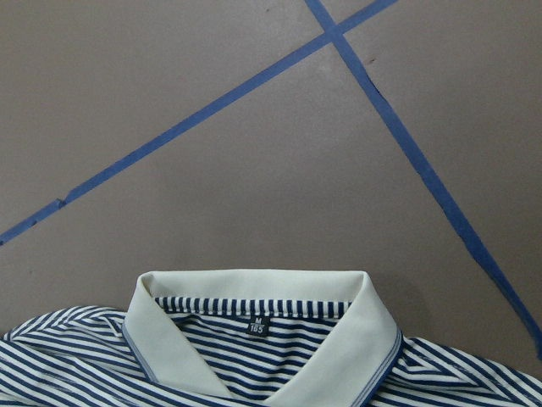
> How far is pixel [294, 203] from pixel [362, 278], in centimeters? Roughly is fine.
7
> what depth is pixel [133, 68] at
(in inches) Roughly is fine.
14
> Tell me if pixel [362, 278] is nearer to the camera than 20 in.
Yes
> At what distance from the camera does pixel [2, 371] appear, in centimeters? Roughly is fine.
29
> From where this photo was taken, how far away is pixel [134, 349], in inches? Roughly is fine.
11
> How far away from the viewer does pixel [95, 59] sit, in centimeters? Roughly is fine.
36
